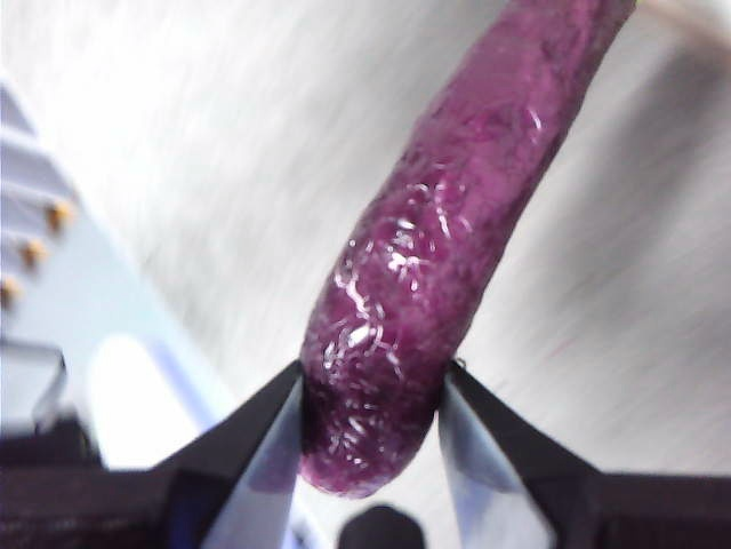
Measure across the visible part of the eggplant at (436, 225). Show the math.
Actual span ~ 3.1 cm
Endpoints: (377, 197), (500, 257)
Span in pixels = sqrt((500 - 377)**2 + (257 - 197)**2) = 137 px
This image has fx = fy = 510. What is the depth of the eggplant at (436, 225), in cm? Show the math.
Depth = focal length * actual span / span in pixels = 510 * 3.1 / 137 = 11.5 cm
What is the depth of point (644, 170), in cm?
21.1
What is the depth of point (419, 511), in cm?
23.3
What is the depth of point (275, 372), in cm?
27.2
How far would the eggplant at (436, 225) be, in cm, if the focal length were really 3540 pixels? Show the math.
Depth = focal length * actual span / span in pixels = 3540 * 3.1 / 137 = 80.1 cm
